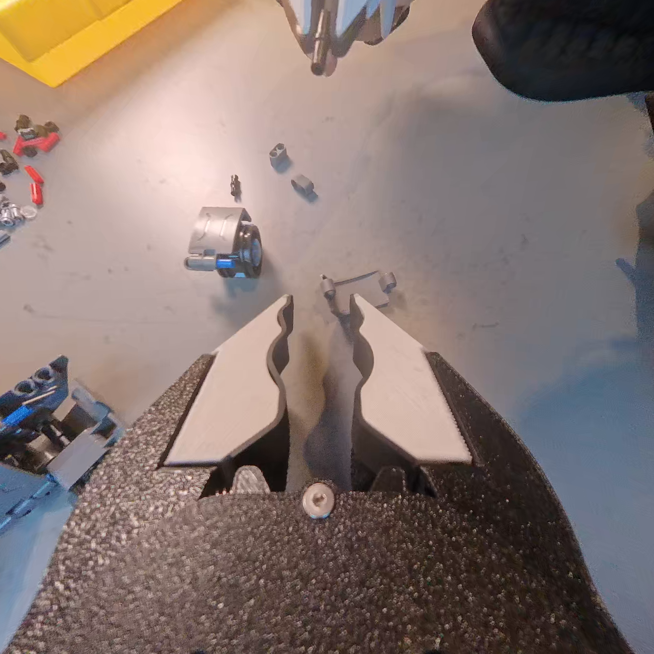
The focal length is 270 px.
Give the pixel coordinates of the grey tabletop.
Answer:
(460,219)

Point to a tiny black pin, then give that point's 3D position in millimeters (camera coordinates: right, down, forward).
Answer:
[235,184], at (-64, -99, 191)

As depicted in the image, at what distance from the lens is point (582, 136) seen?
215 mm

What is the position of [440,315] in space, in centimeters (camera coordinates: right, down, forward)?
(7.0, -0.7, 16.8)

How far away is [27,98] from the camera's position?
0.219m

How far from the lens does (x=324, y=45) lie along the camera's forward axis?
89mm

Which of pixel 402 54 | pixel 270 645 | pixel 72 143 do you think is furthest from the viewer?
pixel 402 54

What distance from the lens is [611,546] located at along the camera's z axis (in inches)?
5.19

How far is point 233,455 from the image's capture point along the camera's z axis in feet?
0.208

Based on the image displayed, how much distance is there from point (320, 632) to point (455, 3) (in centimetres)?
44.1

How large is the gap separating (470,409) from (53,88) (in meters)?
0.370

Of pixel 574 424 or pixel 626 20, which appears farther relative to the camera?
pixel 626 20

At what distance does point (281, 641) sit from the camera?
0.037m

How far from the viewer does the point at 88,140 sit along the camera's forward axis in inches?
8.14

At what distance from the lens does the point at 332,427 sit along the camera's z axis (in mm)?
147

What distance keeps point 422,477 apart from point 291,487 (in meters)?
0.097

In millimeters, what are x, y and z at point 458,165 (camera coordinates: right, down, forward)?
(98, -121, 205)

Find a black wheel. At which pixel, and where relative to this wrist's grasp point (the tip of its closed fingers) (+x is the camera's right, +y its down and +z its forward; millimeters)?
(256, 251), offset (-41, -29, 6)

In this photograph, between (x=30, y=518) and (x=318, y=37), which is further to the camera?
(x=30, y=518)

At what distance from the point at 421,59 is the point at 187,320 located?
0.970ft
